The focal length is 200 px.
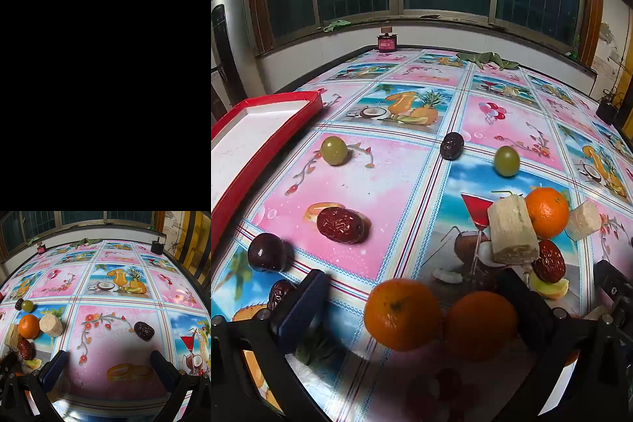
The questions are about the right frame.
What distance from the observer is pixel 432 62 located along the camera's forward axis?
0.377 m

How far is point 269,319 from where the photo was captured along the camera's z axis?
2.16 inches

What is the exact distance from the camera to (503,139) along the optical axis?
197 mm

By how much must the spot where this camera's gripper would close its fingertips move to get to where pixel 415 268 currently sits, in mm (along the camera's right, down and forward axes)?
(3, -2, -14)

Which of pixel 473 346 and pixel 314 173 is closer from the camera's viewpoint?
pixel 473 346

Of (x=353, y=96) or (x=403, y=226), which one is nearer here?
(x=403, y=226)

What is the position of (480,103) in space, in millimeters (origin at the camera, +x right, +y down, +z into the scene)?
(85, -152, 245)

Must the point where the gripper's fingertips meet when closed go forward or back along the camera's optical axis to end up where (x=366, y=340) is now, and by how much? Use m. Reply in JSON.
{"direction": "back", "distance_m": 0.040}

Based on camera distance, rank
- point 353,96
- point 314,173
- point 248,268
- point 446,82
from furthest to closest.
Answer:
1. point 446,82
2. point 353,96
3. point 314,173
4. point 248,268

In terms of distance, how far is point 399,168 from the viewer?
0.533ft

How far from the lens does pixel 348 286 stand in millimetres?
107

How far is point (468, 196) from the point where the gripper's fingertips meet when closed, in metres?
0.066

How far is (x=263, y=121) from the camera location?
0.731ft

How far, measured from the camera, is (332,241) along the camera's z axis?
122mm

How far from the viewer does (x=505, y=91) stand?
0.951ft

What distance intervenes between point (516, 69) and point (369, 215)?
0.582 m

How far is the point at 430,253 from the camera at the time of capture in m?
0.122

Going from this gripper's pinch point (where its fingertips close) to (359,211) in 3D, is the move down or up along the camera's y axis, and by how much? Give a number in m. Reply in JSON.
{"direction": "up", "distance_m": 0.036}

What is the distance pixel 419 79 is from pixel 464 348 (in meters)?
0.359

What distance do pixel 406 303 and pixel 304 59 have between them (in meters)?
1.872

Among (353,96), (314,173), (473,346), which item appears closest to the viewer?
(473,346)

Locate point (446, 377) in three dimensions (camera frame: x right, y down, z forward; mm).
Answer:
(15, 89, 79)

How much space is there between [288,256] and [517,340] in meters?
0.157

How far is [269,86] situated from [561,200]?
2.309 meters

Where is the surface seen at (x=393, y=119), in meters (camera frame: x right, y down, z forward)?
(-0.031, -0.103, 0.208)

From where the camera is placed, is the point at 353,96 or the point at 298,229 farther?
the point at 353,96

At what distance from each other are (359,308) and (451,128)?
0.618 feet
